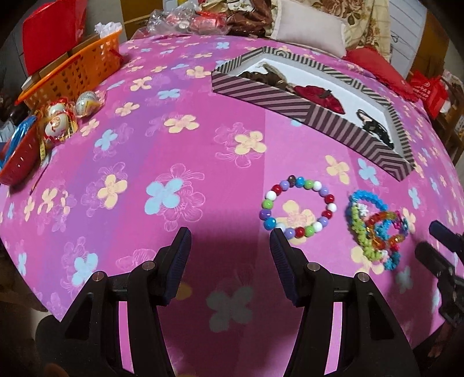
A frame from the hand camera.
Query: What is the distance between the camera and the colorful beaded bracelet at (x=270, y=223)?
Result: It's 140mm away.
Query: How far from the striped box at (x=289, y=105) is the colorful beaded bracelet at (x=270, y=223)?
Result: Estimated: 154mm.
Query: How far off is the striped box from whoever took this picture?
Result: Estimated at 201mm.
